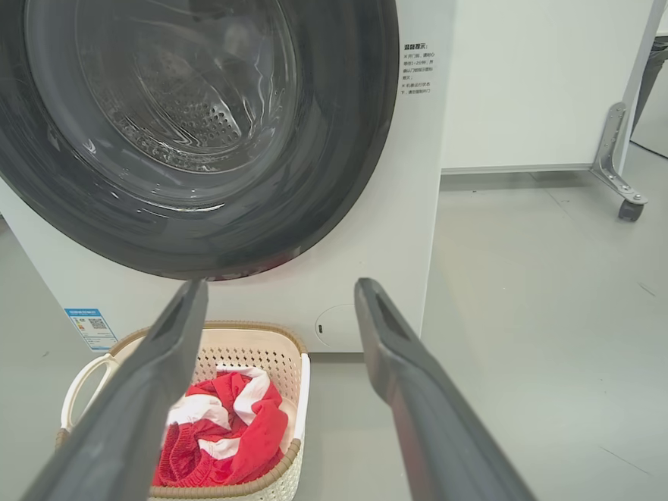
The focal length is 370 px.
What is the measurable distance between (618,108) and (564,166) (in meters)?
0.177

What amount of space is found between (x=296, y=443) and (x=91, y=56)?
1.636 feet

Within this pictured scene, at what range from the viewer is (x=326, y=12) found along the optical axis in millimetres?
348

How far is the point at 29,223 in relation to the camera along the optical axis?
49.4 centimetres

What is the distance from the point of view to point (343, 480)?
463 millimetres

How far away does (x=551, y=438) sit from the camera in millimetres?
498

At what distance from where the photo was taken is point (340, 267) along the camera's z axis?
0.522 m

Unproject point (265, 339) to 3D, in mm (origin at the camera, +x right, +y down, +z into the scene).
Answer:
(-98, 128, 521)

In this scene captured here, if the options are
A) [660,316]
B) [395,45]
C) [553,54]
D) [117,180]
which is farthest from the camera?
[553,54]

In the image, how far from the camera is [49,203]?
0.450 meters

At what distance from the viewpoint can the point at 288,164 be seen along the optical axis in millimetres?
432

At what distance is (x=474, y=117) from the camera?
3.481 feet

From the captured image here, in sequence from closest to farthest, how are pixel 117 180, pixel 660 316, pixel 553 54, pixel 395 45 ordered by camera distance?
pixel 395 45
pixel 117 180
pixel 660 316
pixel 553 54

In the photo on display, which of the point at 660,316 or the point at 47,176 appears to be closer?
the point at 47,176

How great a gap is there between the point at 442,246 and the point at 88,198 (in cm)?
72.8

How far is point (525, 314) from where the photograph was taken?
2.302 ft

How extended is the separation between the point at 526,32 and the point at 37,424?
51.39 inches

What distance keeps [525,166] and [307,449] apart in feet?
3.293

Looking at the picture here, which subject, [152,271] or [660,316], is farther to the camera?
[660,316]

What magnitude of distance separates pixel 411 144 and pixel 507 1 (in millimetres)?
729

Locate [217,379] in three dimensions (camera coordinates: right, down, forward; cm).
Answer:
(-17.3, 19.2, 53.1)

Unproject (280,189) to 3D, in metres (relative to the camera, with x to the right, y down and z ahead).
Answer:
(-0.063, -0.073, 0.442)
